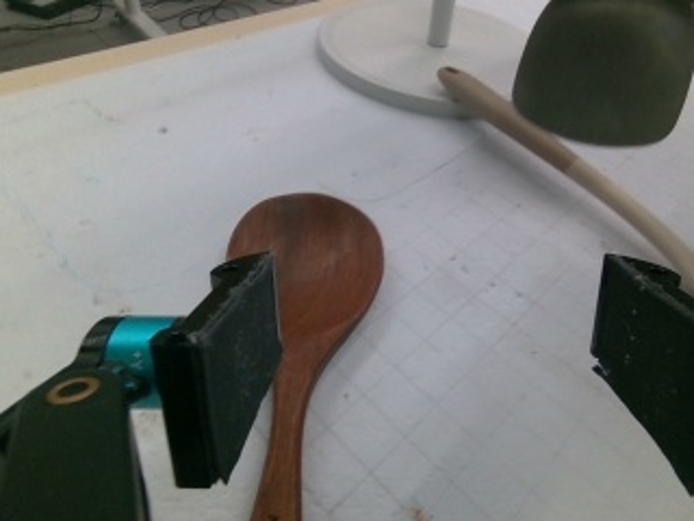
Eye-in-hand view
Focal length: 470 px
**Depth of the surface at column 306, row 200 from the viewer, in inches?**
9.9 in

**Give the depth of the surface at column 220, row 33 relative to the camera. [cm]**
41.2 cm

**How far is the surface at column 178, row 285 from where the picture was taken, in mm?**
228 mm

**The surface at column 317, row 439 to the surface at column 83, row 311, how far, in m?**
0.118 m

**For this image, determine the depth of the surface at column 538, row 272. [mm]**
245 mm

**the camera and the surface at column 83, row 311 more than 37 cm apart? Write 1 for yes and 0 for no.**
0

